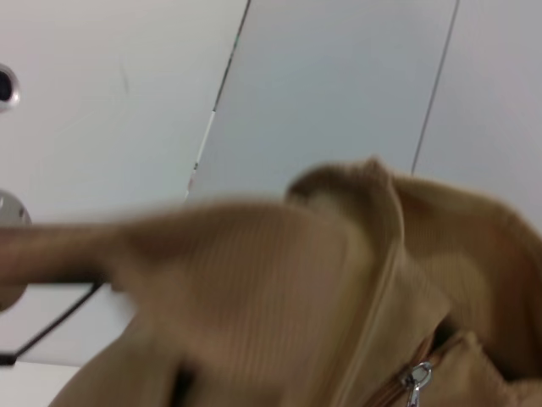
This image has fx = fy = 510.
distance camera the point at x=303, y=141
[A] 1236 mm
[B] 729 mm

B

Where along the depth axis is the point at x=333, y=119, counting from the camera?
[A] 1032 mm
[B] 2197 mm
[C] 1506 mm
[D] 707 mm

D

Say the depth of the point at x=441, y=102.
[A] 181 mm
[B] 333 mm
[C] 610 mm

C

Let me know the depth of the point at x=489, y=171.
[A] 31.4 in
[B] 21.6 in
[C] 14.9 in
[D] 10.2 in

B

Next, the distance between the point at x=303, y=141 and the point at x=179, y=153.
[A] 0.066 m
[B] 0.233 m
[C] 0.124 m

B

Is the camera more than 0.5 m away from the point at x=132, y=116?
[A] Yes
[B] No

A

